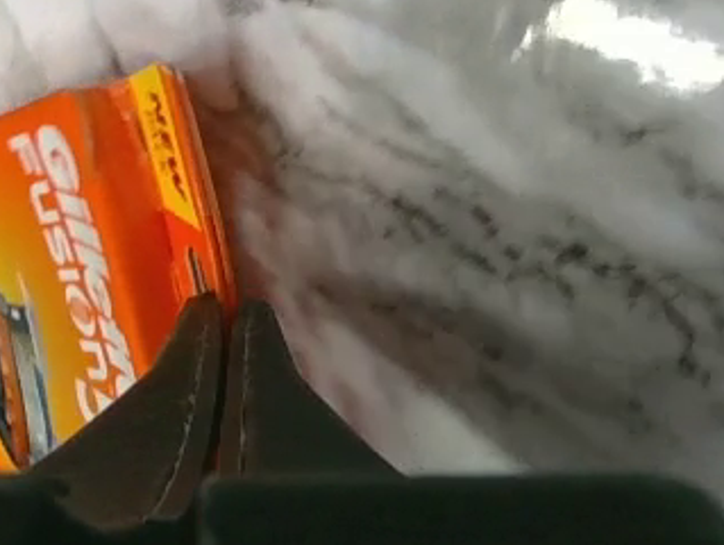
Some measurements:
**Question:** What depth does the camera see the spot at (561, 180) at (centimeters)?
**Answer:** 11.7

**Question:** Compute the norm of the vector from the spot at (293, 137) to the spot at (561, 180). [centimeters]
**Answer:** 5.0

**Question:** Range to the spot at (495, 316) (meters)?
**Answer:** 0.133

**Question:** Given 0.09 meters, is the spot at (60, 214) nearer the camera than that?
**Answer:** No.

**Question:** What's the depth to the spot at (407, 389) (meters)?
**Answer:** 0.153

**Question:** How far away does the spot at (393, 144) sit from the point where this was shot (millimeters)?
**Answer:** 134

